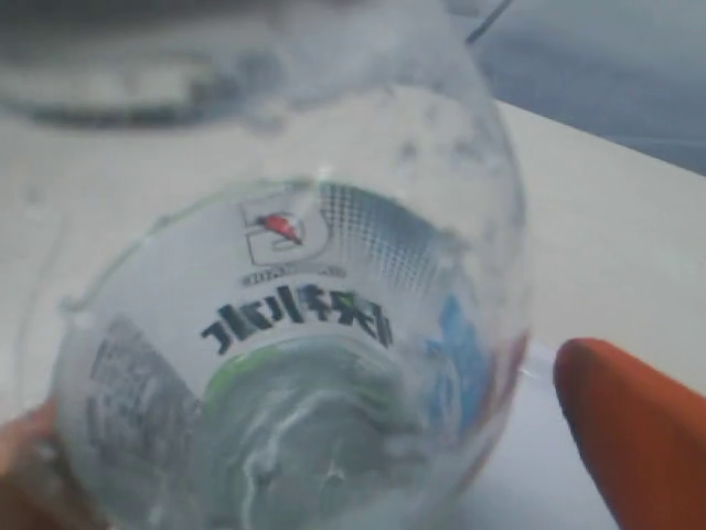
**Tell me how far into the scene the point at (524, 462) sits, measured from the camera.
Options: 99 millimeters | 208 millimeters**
208 millimeters

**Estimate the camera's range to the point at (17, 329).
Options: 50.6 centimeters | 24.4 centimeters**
24.4 centimeters

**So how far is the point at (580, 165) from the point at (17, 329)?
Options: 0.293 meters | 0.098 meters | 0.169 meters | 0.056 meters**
0.293 meters

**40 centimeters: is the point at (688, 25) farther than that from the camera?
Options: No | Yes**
No

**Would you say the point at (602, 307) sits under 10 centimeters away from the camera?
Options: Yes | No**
No

